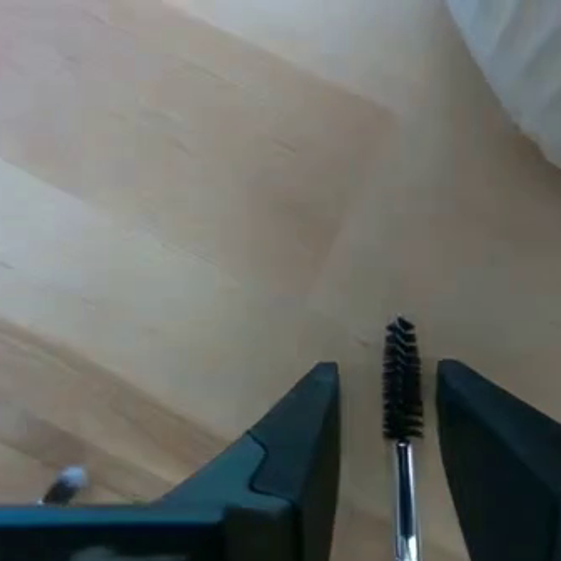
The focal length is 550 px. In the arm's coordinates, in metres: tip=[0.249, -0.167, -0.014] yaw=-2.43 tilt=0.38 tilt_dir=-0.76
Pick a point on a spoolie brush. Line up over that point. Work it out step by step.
Spoolie brush: pixel (399, 485)
Where the gripper would land: (398, 387)
Offset right in the picture: about 0.001 m
Offset up in the picture: about -0.019 m
Picture right, in the arm's axes = (cos(yaw), sin(yaw)) = (cos(-2.43), sin(-2.43)) = (-0.757, -0.653)
Picture up, in the arm's axes = (-sin(yaw), cos(yaw)) = (0.653, -0.757)
Move = offset right * picture right + offset up * picture up = 0.001 * (-0.757, -0.653) + (-0.019) * (0.653, -0.757) = (-0.013, 0.014) m
New position = tip + move = (0.249, -0.167) + (-0.013, 0.014) = (0.236, -0.153) m
Distance to move = sqrt((-0.013)^2 + 0.014^2) = 0.019 m
Lined up to begin with (within 0.02 m)? 0.019 < 0.02, so yes
